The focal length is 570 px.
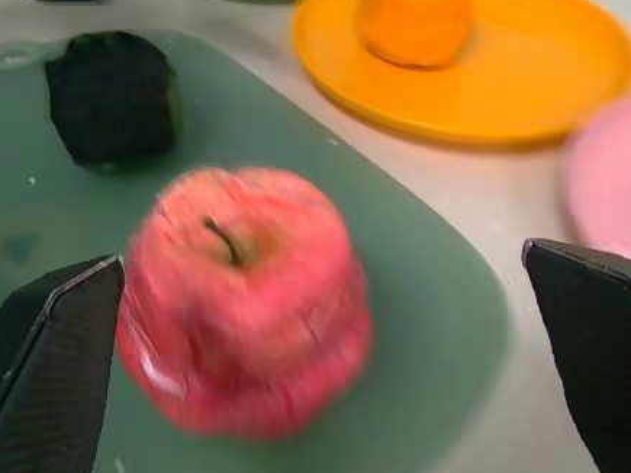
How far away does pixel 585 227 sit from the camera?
0.24 metres

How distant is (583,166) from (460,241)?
0.08 metres

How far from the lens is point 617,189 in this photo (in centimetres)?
26.9

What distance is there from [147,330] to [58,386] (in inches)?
2.96

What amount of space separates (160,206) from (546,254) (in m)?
0.10

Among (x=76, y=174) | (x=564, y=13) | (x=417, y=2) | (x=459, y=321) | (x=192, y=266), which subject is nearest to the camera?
(x=192, y=266)

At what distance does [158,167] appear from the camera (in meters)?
0.27

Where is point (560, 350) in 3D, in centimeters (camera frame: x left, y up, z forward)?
(-3.8, -1.8, 9.2)

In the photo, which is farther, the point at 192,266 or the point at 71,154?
the point at 71,154

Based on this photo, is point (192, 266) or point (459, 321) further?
point (459, 321)

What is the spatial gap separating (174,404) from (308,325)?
0.135 ft

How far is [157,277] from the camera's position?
13.9 centimetres

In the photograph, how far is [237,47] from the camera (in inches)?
14.05

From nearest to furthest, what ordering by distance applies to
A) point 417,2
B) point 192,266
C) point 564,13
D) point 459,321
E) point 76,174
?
point 192,266 < point 459,321 < point 76,174 < point 417,2 < point 564,13

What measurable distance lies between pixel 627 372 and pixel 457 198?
0.20 meters

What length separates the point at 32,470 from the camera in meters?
0.06

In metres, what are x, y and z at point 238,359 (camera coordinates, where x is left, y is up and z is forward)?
(0.018, -0.029, 0.134)

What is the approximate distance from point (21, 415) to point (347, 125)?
0.863ft

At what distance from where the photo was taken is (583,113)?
0.31 m

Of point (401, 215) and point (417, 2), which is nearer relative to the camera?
point (401, 215)

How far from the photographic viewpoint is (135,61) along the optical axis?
0.23 metres

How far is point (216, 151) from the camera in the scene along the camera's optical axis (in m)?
0.28

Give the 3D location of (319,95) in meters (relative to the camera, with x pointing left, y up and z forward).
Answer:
(-0.002, 0.079, 0.323)
